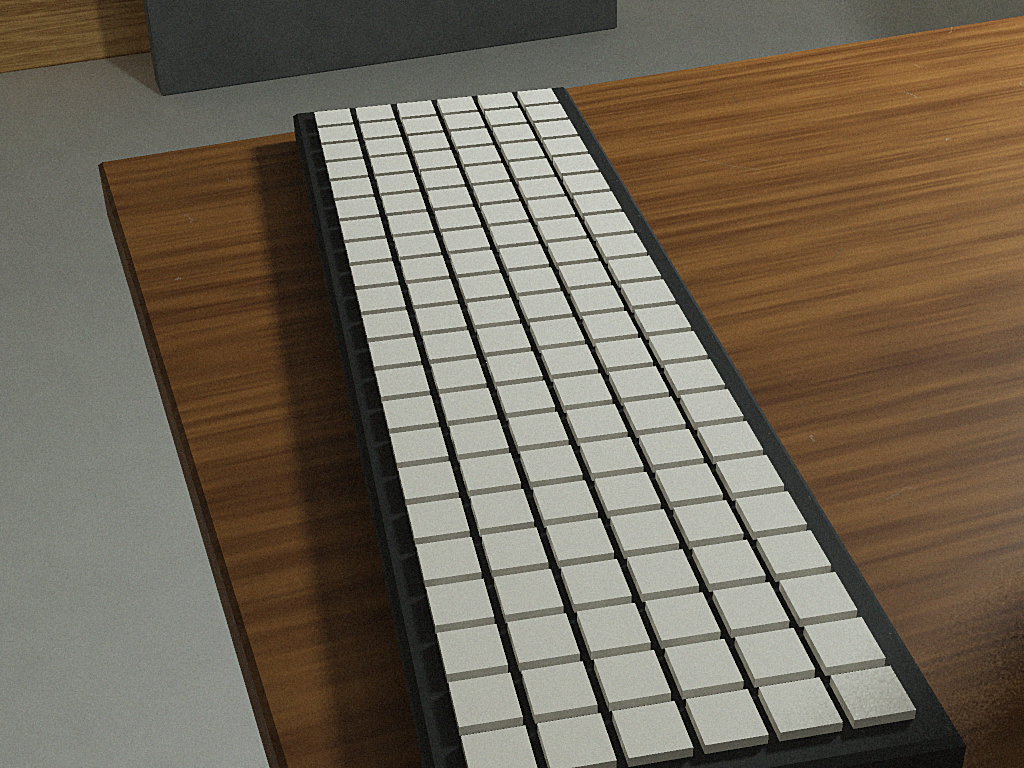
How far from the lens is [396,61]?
293.2 centimetres

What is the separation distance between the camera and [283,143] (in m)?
0.719

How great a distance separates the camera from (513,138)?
67.6cm

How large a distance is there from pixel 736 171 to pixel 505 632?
32.9 cm

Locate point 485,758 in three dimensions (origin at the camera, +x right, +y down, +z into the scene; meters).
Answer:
(-0.006, 0.090, 0.370)

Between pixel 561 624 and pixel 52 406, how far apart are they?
65.16 inches

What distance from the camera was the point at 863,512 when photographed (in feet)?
1.555

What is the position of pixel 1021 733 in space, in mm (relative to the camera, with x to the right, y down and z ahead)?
(131, 90, 395)

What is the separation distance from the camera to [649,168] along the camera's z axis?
2.251 ft

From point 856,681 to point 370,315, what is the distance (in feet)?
0.765

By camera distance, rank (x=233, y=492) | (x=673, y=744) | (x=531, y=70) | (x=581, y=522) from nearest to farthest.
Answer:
(x=673, y=744) < (x=581, y=522) < (x=233, y=492) < (x=531, y=70)

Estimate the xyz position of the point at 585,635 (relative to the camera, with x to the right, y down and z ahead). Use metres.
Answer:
(0.019, 0.066, 0.405)

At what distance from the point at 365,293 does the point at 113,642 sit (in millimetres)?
1117

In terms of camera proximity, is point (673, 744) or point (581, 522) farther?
point (581, 522)

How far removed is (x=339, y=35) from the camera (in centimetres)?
286.4

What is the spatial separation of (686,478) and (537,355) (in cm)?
8.8

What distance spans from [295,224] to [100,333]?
60.19 inches

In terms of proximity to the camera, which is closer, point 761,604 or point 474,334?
point 761,604

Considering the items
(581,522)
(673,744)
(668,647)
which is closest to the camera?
(673,744)

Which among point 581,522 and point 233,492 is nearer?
point 581,522

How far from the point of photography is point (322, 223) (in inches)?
24.31

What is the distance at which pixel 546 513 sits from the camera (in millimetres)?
450

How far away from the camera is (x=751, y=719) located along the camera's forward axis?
37.8 centimetres
